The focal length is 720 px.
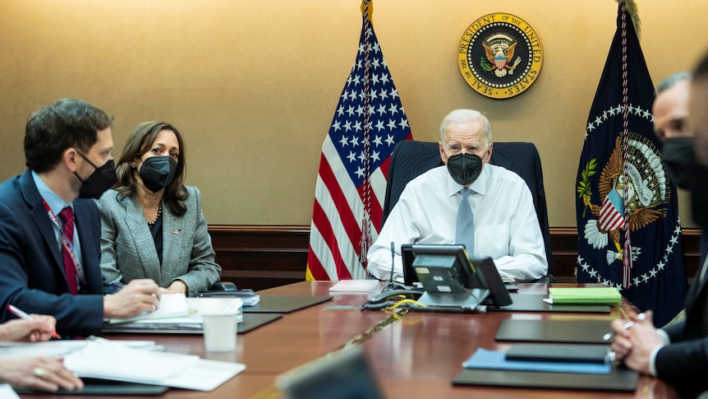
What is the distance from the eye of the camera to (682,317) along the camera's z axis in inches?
119

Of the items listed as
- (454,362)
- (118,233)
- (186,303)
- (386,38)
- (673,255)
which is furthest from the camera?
(386,38)

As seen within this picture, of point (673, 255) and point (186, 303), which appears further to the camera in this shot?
point (673, 255)

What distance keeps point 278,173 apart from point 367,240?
3.62 ft

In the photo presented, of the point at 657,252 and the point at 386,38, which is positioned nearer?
the point at 657,252

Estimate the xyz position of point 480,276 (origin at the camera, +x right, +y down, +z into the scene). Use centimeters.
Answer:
(39, 24, 226)

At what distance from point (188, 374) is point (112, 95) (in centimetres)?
451

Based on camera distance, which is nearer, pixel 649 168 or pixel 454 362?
pixel 454 362

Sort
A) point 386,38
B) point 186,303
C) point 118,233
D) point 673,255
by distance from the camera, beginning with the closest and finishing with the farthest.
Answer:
point 186,303 → point 118,233 → point 673,255 → point 386,38

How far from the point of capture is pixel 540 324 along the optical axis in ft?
6.32

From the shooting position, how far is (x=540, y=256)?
10.5 feet

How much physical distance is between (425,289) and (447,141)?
1.20 meters

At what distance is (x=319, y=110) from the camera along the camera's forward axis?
5184 mm

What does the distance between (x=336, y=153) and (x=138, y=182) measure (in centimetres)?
191

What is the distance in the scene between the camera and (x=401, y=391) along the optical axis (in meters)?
1.30

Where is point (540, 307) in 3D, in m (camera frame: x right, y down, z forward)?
(0.59, 0.34, 2.27)

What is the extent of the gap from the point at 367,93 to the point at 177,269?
6.89 ft

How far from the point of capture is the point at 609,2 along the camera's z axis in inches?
186

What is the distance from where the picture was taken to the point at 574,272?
4.83m

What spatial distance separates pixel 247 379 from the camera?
4.49 feet

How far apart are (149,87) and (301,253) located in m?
1.70

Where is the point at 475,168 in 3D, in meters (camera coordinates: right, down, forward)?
(0.56, -0.14, 3.33)

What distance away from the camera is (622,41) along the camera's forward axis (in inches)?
171
